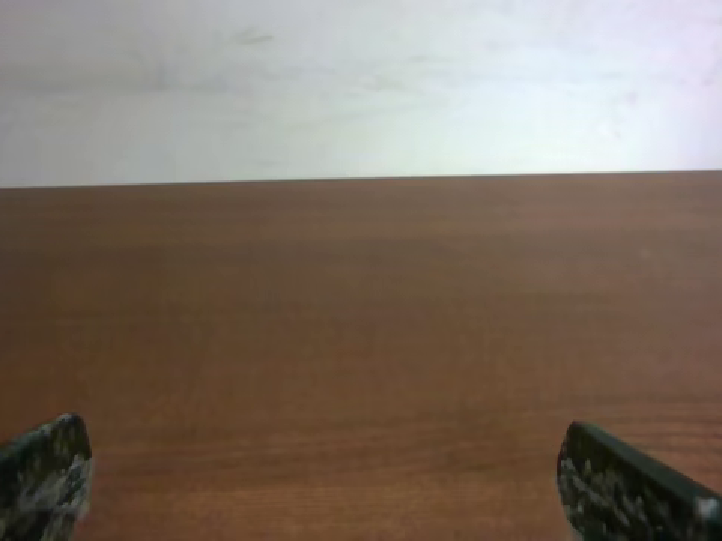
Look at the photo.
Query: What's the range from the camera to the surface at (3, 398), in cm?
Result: Approx. 32.6 cm
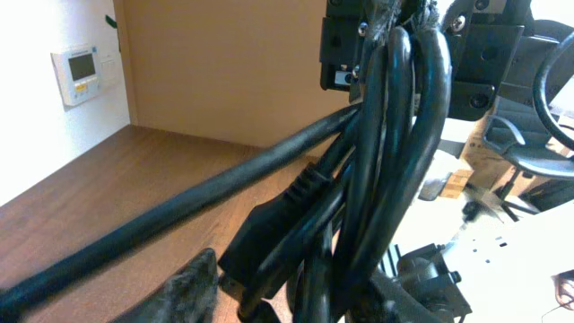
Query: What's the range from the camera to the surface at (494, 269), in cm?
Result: Approx. 33.3 cm
